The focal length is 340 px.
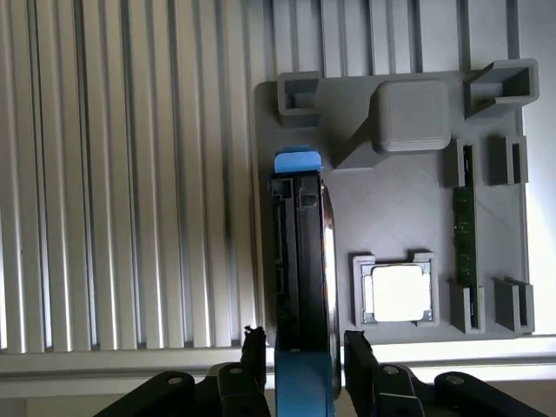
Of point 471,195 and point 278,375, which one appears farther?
point 471,195

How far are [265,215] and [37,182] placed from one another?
19.6 cm

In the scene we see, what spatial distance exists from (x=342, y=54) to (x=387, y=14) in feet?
0.16

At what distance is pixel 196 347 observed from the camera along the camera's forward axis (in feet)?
0.93

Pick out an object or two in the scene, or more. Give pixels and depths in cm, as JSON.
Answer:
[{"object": "disk", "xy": [299, 253], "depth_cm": 12.5}, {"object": "tray", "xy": [392, 195], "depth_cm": 26.8}, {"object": "green memory stick", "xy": [464, 217], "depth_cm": 25.2}, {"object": "small square silver chip", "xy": [397, 294], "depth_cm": 25.6}]

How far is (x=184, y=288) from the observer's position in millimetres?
285

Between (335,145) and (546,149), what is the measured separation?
0.555 feet

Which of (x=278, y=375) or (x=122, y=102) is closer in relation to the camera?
(x=278, y=375)

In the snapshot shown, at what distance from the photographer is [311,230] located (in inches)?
4.90

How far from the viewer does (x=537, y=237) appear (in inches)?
10.68

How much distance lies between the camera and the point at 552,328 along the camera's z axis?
272mm

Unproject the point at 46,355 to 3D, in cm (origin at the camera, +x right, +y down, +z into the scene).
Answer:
(-19.6, 12.2, 28.7)

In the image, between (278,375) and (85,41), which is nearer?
(278,375)

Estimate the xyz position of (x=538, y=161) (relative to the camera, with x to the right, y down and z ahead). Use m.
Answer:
(0.209, -0.041, 0.270)

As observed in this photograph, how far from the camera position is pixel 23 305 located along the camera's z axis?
0.29m

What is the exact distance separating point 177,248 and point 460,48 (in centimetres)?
28.2

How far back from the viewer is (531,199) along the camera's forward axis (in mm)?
271

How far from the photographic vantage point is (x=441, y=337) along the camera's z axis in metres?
0.27
